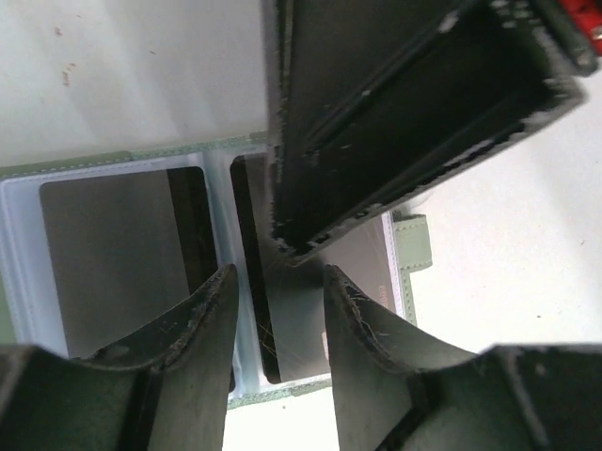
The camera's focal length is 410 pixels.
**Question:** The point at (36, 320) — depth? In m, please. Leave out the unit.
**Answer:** 0.140

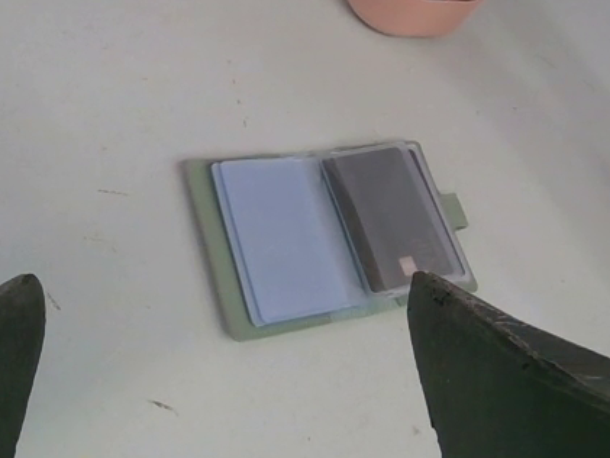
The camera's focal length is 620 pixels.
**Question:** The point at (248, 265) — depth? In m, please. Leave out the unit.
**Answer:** 0.331

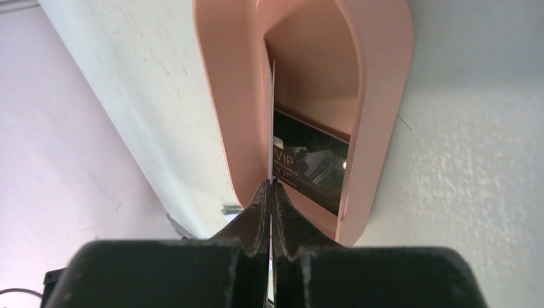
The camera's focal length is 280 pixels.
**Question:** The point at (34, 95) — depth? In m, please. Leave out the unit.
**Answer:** 0.736

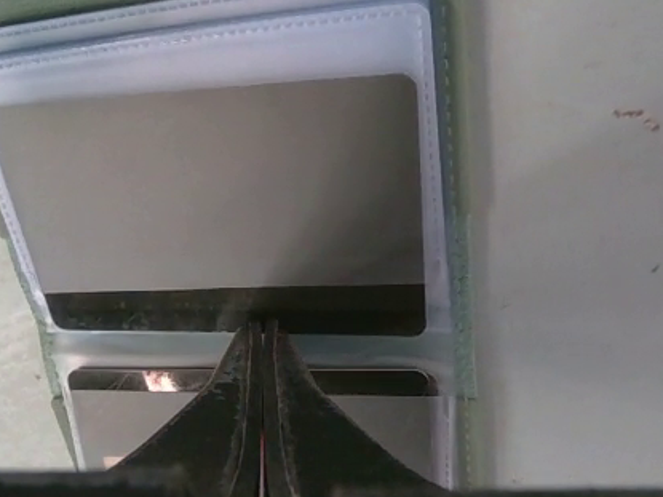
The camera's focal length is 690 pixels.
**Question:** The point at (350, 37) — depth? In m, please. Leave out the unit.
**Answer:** 0.117

